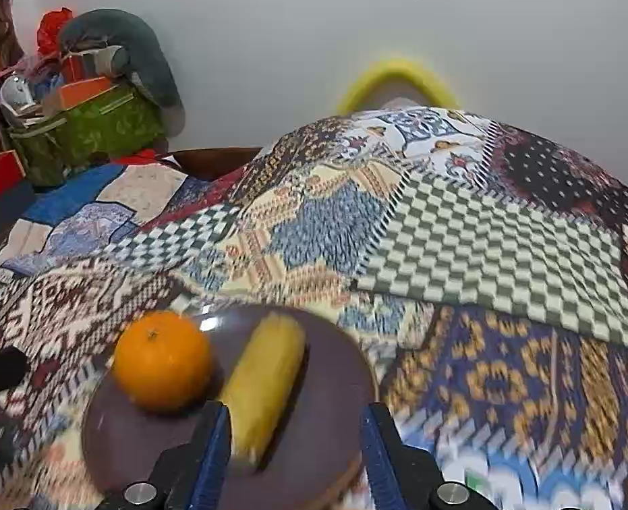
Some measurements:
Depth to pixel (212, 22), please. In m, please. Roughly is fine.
~1.35 m
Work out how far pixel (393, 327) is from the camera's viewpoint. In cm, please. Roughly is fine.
~31 cm
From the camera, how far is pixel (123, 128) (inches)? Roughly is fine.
~58 in
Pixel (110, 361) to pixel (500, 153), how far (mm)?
~490 mm
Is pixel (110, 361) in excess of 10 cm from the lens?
yes
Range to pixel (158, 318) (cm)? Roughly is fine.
~26 cm
